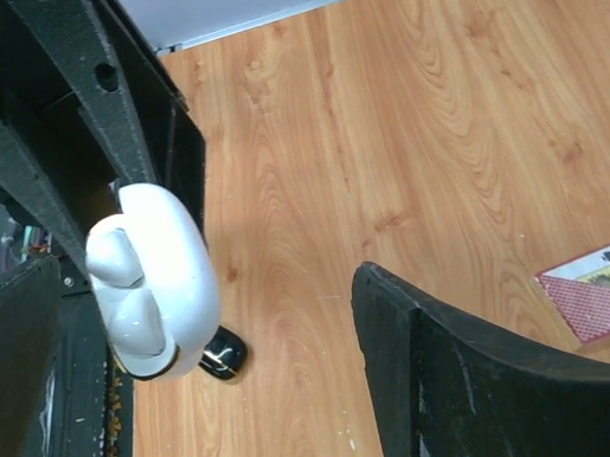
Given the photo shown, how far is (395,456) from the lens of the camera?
11.6 cm

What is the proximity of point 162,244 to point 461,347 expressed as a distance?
79 millimetres

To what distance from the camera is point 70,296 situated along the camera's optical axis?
564 mm

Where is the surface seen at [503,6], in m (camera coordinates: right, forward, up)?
(0.225, 0.610, 0.255)

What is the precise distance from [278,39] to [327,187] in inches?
9.21

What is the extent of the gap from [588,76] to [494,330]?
0.548 m

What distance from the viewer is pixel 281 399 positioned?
0.482 metres

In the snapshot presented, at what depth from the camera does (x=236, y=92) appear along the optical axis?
640 millimetres

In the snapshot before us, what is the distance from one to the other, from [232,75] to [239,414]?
0.415m

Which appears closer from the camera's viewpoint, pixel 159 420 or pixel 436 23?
pixel 159 420

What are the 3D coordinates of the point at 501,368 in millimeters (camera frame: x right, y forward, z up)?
(26, 74, -19)

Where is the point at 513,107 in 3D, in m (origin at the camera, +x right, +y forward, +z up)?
(0.212, 0.556, 0.126)

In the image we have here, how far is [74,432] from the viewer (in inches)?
19.77

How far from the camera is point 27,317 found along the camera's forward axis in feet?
0.379

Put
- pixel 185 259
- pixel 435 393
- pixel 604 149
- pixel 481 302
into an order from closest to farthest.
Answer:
pixel 435 393 → pixel 185 259 → pixel 481 302 → pixel 604 149

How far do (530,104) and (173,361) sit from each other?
51.8cm

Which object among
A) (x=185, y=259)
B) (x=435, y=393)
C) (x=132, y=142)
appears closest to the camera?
(x=435, y=393)

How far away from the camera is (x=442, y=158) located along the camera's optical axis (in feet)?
1.801

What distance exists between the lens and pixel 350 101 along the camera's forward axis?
0.600 meters

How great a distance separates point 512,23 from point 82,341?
1.962 ft

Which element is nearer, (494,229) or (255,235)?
(494,229)

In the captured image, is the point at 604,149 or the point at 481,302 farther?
the point at 604,149

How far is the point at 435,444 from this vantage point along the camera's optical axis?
0.314 ft
